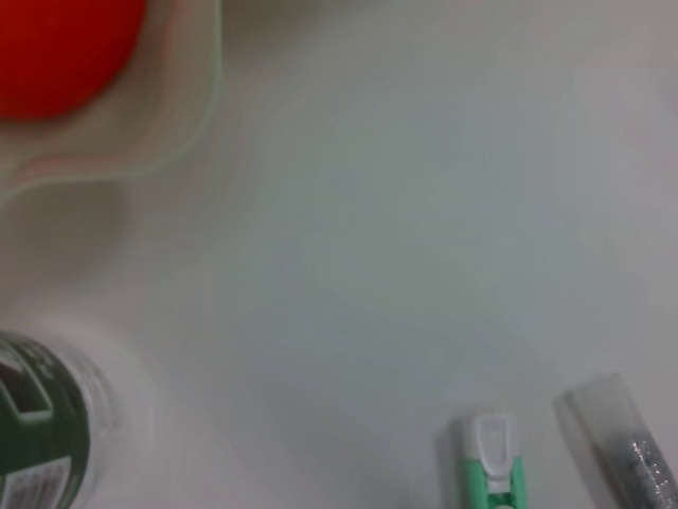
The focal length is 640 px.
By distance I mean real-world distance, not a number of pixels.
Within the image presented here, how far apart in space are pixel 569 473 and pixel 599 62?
0.426 ft

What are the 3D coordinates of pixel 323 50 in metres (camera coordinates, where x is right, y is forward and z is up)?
(-0.003, 0.213, 0.068)

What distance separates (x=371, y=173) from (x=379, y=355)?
0.058m

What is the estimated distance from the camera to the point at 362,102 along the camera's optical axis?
21.0cm

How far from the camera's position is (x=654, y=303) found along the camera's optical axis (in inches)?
7.80

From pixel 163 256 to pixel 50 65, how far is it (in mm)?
62

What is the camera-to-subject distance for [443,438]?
0.191 m

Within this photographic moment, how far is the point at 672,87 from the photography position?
211 mm

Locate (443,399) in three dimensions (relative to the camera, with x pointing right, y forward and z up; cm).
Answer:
(3.3, 19.3, -4.2)

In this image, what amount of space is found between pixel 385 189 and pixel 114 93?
90mm

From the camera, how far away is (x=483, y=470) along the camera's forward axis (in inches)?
7.18

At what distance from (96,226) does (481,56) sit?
0.135 meters

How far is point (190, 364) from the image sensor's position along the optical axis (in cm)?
19.6

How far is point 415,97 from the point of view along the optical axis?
0.691 feet

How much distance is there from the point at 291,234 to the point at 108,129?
0.218 feet

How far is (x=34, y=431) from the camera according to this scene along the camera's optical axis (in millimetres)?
138

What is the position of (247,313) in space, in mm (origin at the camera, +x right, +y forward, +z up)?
(-26, 198, -17)

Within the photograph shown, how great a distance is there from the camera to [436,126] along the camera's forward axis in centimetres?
20.9
